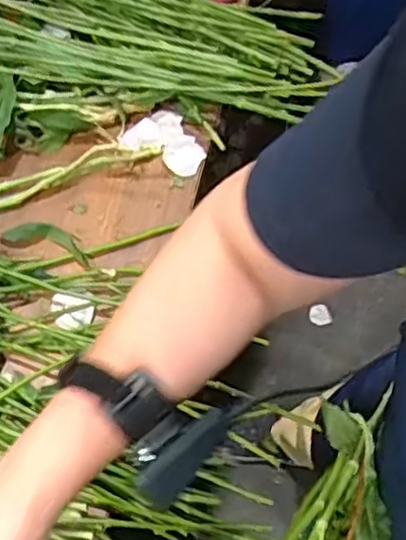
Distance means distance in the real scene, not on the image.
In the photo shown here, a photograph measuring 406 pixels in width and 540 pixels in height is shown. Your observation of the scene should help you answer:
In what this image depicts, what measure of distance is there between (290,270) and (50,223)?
0.399m

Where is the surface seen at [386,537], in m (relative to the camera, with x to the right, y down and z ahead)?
(0.118, 0.173, 0.422)

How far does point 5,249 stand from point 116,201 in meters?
0.131

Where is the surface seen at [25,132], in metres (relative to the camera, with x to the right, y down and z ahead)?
(-0.194, -0.148, 0.726)

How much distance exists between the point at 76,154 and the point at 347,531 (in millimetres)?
504

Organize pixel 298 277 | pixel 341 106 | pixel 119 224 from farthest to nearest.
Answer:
1. pixel 119 224
2. pixel 298 277
3. pixel 341 106

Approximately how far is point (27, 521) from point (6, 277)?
348 mm

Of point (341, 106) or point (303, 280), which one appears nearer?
point (341, 106)

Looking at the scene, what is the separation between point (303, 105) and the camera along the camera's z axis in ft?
2.494

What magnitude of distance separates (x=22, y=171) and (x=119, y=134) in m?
0.118

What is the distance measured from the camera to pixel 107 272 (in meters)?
0.667

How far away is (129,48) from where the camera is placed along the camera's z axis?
0.763m

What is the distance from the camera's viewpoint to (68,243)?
26.96 inches

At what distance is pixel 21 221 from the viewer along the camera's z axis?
2.272 ft

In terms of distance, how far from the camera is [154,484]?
0.381 meters

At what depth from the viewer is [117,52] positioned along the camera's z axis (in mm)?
760

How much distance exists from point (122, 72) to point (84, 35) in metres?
0.075

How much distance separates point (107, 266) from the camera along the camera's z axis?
2.267 feet

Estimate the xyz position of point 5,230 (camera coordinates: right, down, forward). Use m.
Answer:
(-0.208, -0.041, 0.685)

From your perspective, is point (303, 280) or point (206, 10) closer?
point (303, 280)

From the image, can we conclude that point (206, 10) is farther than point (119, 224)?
Yes

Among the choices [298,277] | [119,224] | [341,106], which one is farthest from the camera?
[119,224]

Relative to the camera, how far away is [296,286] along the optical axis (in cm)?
37.6
